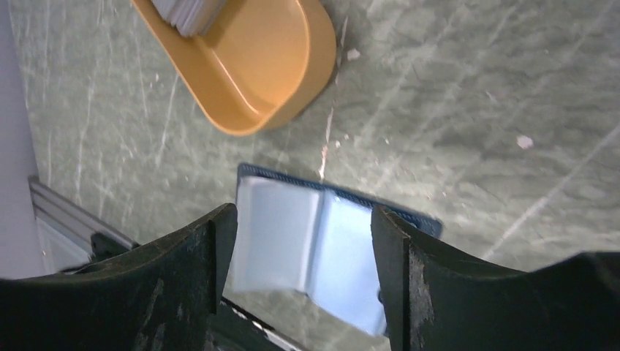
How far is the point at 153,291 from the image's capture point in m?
0.076

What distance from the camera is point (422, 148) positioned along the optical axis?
0.197 meters

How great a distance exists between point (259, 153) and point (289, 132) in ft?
0.123

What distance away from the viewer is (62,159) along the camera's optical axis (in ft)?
1.484

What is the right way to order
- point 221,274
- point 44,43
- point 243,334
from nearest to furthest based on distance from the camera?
1. point 221,274
2. point 243,334
3. point 44,43

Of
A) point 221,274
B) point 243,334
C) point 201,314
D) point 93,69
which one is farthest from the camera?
point 93,69

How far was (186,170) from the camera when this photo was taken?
317 mm

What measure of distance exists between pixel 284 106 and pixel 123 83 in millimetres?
241

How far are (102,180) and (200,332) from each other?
0.385 metres

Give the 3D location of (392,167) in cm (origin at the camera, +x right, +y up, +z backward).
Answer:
(5.1, 0.4, -21.0)

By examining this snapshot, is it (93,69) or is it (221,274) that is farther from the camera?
(93,69)

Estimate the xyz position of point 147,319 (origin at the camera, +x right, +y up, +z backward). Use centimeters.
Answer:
(-3.9, -3.4, -7.3)

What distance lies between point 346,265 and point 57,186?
49.2cm

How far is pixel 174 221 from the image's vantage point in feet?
1.142

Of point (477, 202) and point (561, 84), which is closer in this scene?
point (561, 84)

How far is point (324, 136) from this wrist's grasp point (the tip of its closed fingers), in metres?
0.094

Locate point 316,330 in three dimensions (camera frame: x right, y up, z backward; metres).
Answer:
(0.001, -0.138, -0.279)

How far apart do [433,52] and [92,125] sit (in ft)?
1.317

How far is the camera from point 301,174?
9.77 inches

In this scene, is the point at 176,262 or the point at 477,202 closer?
the point at 176,262

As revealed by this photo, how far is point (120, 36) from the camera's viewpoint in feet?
1.051

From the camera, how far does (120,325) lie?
63 mm

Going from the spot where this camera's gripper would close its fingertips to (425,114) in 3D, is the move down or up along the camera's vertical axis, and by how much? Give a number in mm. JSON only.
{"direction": "up", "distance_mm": 55}

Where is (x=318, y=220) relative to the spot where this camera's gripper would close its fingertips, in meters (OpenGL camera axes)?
(0.008, -0.016, -0.090)

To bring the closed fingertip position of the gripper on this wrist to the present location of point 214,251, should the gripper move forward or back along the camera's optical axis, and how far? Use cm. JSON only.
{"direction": "back", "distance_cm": 2.8}

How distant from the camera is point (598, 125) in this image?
153 millimetres

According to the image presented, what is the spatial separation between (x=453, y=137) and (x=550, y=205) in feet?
0.204
